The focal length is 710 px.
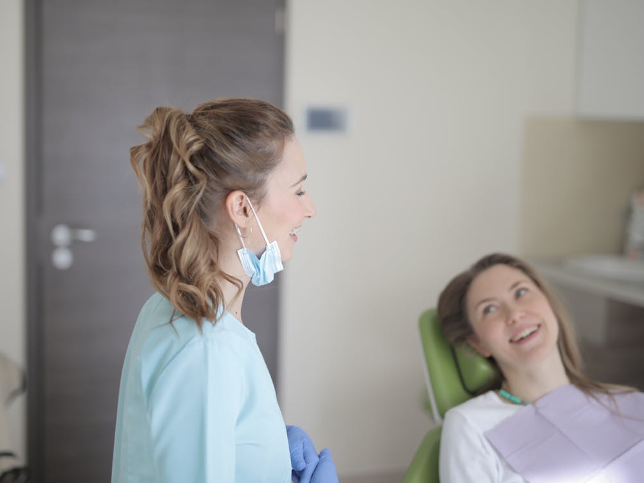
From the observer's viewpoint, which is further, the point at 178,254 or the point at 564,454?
the point at 564,454

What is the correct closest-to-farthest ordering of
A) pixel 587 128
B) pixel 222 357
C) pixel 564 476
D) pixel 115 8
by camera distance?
1. pixel 222 357
2. pixel 564 476
3. pixel 115 8
4. pixel 587 128

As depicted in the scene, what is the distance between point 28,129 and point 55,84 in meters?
0.18

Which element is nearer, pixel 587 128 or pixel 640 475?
pixel 640 475

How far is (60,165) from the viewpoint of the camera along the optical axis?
2.50 m

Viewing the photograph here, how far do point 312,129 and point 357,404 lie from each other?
1106mm

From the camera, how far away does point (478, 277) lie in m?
1.77

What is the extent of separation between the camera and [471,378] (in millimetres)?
1769

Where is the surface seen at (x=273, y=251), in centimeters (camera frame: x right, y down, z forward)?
(-8, 2, 116)

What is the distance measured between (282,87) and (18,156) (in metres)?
0.96

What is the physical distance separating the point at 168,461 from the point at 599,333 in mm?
2086

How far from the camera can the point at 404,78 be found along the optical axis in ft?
9.06

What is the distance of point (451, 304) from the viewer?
1802 millimetres

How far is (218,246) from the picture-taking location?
3.75ft

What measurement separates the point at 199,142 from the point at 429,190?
185 cm

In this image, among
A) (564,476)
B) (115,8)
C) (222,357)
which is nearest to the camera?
(222,357)

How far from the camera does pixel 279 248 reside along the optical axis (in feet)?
3.83

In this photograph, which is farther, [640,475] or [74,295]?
[74,295]

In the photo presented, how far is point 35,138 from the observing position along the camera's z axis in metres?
2.48

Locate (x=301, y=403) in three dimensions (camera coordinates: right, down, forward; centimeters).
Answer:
(-8, 64, 280)

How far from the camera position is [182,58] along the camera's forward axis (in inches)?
101

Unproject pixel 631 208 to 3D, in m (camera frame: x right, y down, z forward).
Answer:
(1.35, -0.14, 3.11)

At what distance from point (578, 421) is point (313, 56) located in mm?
1627
